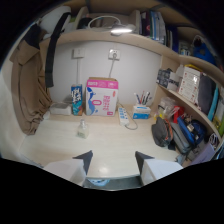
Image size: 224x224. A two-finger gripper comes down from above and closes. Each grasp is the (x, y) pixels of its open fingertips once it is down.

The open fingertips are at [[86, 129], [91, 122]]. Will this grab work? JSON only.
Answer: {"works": false, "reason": "misses"}

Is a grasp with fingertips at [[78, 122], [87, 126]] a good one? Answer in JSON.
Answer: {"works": true}

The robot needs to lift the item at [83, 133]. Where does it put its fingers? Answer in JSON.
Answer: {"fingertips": [[76, 127], [89, 122]]}

